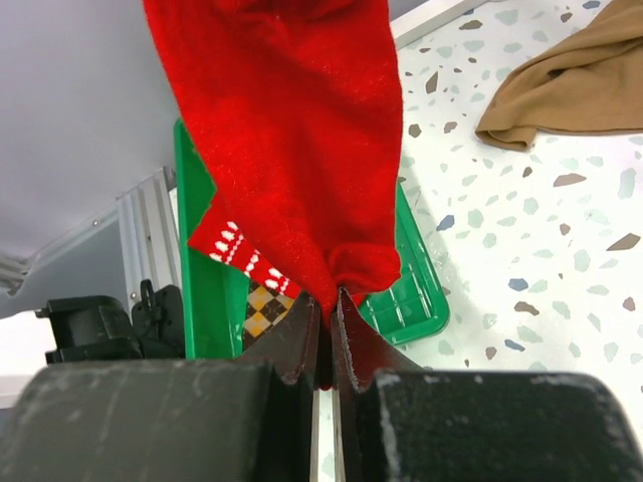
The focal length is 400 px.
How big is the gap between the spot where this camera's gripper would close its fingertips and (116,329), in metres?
0.273

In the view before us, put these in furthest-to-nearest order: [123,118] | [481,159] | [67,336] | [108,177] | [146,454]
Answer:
[108,177], [123,118], [481,159], [67,336], [146,454]

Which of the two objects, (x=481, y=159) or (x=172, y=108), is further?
(x=172, y=108)

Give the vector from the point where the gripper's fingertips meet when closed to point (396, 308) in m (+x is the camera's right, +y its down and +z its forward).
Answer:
(0.065, 0.041, 0.229)

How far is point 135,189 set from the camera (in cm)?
59.2

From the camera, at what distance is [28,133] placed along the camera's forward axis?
1.554ft

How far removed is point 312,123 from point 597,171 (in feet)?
1.121

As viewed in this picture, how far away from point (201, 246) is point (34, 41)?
0.883ft

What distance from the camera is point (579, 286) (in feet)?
1.085

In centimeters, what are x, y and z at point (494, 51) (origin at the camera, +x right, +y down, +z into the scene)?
(19.0, -22.4, 44.9)

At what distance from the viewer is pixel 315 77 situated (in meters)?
0.121

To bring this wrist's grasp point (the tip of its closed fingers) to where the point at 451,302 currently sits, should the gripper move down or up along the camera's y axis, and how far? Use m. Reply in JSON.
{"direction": "down", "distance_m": 0.034}

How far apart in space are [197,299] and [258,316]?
0.066m

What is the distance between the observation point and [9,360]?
0.952ft

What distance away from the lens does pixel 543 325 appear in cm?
33.0

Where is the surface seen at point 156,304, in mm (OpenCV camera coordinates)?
(-212, 71, 482)

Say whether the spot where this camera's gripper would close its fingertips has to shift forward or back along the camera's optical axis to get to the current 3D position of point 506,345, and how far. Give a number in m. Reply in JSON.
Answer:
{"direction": "forward", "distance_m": 0.186}

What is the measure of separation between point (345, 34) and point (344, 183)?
4.7cm

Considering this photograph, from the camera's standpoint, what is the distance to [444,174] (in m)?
0.417

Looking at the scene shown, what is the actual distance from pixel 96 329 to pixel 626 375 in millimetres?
426

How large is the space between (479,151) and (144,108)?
1.347ft

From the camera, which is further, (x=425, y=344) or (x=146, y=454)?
(x=425, y=344)

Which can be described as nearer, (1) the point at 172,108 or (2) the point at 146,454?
(2) the point at 146,454

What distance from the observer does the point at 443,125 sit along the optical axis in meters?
0.438

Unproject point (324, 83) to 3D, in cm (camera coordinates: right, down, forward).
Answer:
(-0.2, -5.1, 12.2)

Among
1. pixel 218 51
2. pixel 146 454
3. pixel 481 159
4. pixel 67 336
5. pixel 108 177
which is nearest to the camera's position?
pixel 146 454

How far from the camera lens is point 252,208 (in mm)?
112
